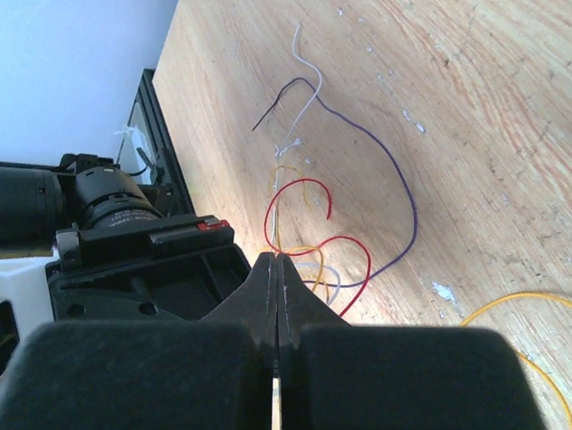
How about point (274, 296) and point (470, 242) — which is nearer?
point (274, 296)

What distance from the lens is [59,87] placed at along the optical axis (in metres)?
0.667

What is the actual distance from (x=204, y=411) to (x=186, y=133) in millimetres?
546

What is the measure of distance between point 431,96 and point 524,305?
13.5cm

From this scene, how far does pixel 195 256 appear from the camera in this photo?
0.678 feet

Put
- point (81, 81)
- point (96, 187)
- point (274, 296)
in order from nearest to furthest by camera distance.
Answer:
point (274, 296) → point (96, 187) → point (81, 81)

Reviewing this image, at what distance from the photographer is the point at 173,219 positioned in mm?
219

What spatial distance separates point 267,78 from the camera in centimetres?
37.5

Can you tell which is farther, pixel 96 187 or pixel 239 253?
pixel 96 187

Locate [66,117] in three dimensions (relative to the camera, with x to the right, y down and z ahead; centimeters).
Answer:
(-43.9, -19.5, 71.9)

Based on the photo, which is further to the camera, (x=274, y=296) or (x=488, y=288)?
(x=488, y=288)

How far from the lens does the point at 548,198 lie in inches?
7.08

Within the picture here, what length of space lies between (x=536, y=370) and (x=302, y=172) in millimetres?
220

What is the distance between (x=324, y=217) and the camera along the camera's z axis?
1.002ft

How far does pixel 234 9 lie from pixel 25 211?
13.25 inches

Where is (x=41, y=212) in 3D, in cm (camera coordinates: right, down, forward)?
(-15.6, -0.2, 22.9)

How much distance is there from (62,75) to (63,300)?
2.100 ft

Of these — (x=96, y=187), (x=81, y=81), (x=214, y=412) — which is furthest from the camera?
(x=81, y=81)

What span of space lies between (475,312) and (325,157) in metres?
0.164

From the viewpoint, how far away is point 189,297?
0.197 metres

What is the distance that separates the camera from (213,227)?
0.219 metres

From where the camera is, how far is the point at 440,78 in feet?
0.743

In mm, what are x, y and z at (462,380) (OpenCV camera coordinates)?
(15, 14, 31)
